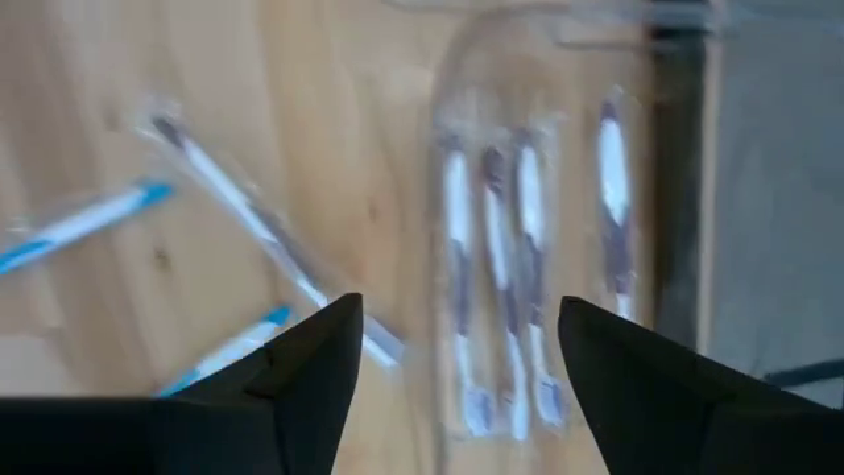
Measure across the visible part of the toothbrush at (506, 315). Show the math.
True size ≈ 19.5 cm
Opposite edges: (490, 148), (519, 439)
Apparent size = sqrt((519 - 490)^2 + (439 - 148)^2) = 292 px
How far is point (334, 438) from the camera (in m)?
0.08
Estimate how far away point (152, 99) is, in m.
0.22
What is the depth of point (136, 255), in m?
0.23
